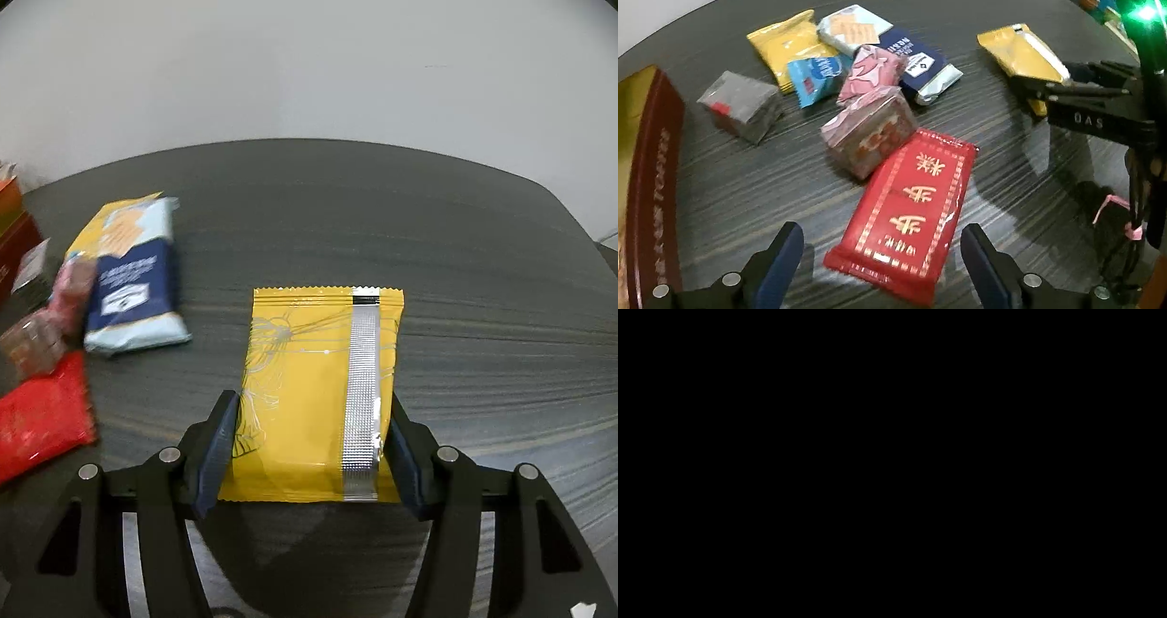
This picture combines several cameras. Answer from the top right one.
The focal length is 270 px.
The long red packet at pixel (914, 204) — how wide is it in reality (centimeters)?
Best guess: 5.4 centimeters.

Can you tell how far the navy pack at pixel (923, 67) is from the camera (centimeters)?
Approximately 19.0 centimeters.

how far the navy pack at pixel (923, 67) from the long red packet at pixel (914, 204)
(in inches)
Approximately 4.2 inches.

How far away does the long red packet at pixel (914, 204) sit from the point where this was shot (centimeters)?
Maybe 13.9 centimeters.

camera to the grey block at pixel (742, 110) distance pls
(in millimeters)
Maybe 157 millimeters.

